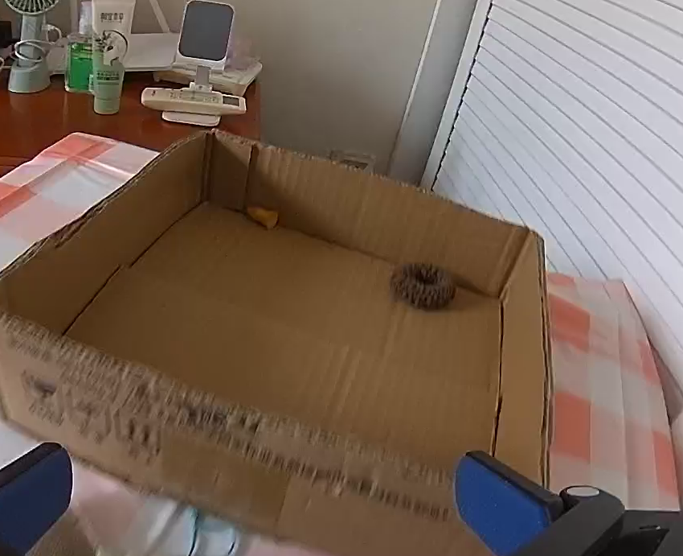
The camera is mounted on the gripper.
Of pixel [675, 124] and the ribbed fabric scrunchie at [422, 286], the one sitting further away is pixel [675, 124].
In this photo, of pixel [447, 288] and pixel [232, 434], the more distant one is pixel [447, 288].
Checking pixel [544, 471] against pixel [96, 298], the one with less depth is pixel [544, 471].
